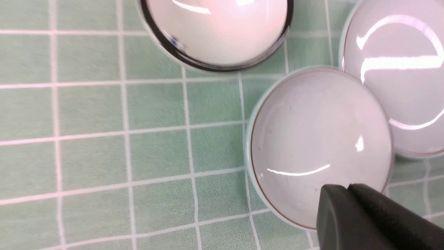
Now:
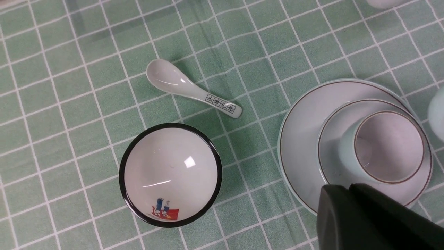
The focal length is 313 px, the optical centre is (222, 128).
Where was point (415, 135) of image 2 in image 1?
out of view
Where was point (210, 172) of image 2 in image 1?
[260, 32]
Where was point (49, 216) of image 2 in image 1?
out of view
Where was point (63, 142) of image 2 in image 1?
out of view
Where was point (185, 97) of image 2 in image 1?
out of view
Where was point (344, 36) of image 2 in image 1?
out of view
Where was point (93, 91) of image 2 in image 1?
out of view
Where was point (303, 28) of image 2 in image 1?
out of view
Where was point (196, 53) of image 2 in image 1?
out of view
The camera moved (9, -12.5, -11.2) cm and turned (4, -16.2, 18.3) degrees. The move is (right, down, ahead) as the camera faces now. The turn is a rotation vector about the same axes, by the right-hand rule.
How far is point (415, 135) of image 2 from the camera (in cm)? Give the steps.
Same point in image 1: out of view, so can't triangulate
Depth by eye ~ 31.6 cm
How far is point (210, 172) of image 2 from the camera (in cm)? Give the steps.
Same point in image 1: (260, 32)
Lens distortion: small
With the camera's turn undone = (260, 32) rotated by (-4, 16.2, -18.3) degrees = (321, 28)
Shift in y = 28 - 172 = -144 px
Pixels from centre = 28 - 128 = -100 px
Depth = (focal length * move down - pixels from centre * move ahead) / shift = (313 * (-12.5) - (-100) * (-11.2)) / (-144) = (-3912.5 - 1120) / (-144) = -5032.5 / (-144) = 34.9 cm
